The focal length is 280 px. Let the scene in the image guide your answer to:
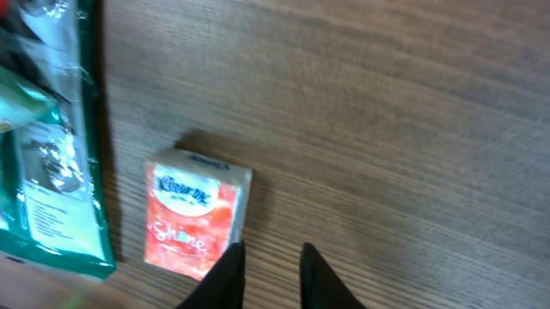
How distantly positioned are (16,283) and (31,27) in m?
0.254

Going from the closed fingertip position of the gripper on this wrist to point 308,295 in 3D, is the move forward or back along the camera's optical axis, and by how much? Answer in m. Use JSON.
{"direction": "back", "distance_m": 0.019}

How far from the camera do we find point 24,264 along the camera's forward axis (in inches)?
9.83

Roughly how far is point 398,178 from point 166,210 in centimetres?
12.6

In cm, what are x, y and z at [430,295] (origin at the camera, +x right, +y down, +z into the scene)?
(9.7, 8.7, 16.9)

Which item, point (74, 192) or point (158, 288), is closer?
point (74, 192)

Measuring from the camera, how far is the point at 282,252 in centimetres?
18.1

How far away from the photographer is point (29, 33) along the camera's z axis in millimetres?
145

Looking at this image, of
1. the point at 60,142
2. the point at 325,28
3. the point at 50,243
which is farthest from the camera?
the point at 50,243

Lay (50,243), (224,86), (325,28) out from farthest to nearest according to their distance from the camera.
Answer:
(50,243) > (224,86) > (325,28)

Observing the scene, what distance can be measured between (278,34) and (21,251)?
10.15 inches

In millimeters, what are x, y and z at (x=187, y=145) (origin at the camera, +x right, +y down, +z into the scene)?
(-50, -5, 165)

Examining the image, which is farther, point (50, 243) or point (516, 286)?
point (50, 243)

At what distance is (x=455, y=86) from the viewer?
12.4 centimetres

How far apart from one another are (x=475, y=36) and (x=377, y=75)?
0.134 ft

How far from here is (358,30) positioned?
4.90 inches

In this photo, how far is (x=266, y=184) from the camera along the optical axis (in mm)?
164

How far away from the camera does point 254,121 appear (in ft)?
0.495

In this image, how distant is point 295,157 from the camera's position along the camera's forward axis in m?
0.154

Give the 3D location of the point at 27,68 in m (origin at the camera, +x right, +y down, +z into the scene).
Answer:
(-0.136, -0.048, 0.154)

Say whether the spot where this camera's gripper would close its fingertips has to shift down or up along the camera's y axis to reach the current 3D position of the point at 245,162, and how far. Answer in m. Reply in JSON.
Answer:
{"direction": "up", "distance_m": 0.030}

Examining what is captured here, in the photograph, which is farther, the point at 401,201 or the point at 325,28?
the point at 401,201

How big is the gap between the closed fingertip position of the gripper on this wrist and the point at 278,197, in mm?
72

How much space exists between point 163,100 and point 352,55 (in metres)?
0.104

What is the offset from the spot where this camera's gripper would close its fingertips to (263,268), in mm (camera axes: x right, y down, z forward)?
(-6, 43, 95)

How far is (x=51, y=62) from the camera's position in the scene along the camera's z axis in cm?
14.8

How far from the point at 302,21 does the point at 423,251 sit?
0.141 meters
